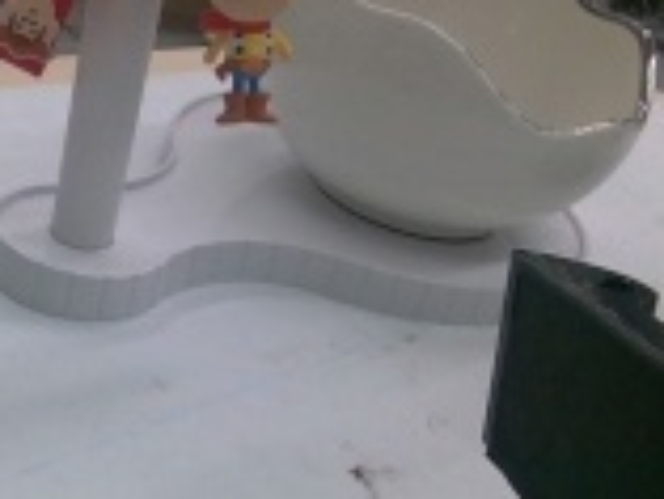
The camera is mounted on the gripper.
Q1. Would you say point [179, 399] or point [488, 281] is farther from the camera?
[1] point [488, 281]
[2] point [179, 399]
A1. 1

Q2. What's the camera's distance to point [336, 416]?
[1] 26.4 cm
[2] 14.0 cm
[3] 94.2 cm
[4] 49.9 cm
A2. 1

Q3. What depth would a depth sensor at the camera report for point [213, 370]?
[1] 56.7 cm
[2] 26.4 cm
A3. 2

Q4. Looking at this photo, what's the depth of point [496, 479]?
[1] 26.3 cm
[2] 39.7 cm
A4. 1

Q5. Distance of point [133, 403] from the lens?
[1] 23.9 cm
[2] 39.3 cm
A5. 1

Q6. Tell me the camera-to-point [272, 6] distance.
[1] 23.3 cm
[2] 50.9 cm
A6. 1

